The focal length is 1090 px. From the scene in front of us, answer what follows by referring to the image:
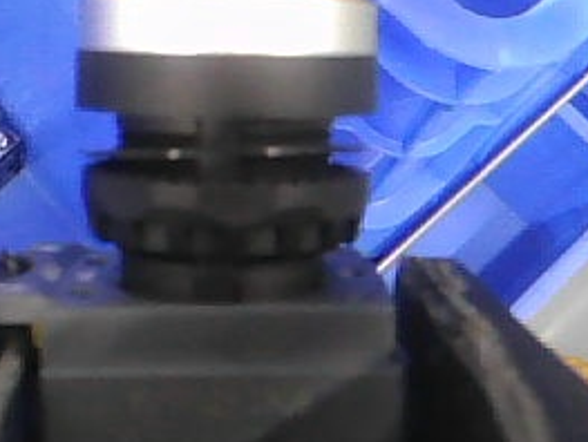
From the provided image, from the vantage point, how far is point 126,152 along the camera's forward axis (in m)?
0.089

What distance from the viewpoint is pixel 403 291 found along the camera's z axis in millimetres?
100

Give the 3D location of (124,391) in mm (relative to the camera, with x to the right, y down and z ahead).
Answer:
(-13, 13, 85)

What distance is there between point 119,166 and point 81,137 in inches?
10.33

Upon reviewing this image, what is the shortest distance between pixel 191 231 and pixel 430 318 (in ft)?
0.068

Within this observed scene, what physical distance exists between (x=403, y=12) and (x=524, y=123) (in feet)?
0.457

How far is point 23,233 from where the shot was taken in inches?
15.51

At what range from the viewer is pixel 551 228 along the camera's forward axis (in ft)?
3.356

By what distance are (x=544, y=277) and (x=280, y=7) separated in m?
0.829

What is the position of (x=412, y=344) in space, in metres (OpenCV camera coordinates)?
(0.010, 0.010, 0.096)

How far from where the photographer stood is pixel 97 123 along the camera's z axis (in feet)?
1.091

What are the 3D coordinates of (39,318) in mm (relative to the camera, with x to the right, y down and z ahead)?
(-20, 7, 85)

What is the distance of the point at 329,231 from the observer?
3.54 inches

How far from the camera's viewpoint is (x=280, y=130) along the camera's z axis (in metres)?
0.088

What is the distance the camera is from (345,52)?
8.7cm

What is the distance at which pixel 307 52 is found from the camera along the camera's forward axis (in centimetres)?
8.5

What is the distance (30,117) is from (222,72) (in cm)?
29.5

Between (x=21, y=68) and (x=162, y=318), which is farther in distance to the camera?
(x=21, y=68)

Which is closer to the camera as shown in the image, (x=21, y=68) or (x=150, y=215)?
(x=150, y=215)

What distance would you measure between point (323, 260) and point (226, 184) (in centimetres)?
1.3
